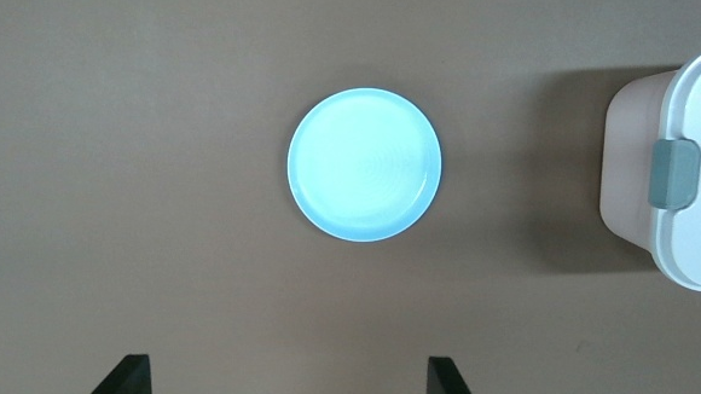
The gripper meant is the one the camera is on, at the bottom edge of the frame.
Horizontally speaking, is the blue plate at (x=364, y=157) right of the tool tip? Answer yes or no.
yes

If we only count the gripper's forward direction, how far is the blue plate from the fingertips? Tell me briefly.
Roughly 420 millimeters.

